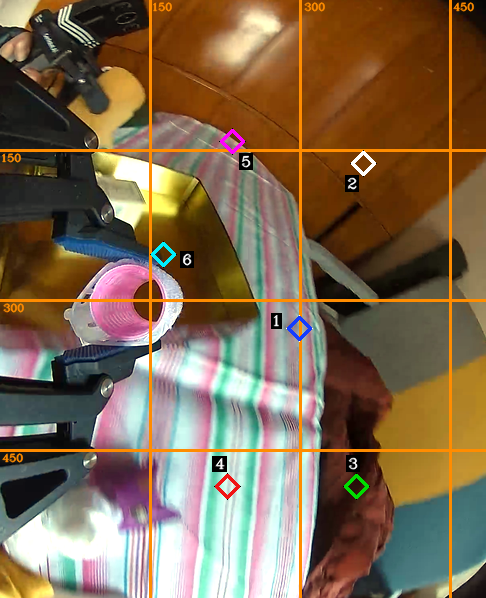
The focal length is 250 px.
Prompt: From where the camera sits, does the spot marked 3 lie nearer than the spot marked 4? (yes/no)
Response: No

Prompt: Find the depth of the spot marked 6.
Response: Around 31.4 cm

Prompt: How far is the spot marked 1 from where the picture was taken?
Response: Around 41.9 cm

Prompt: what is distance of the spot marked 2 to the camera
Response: Around 91.5 cm

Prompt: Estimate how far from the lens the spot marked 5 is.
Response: Around 82.3 cm

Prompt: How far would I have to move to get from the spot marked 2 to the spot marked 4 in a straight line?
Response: Around 122.2 cm

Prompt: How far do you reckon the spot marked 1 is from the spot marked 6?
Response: Around 25.4 cm

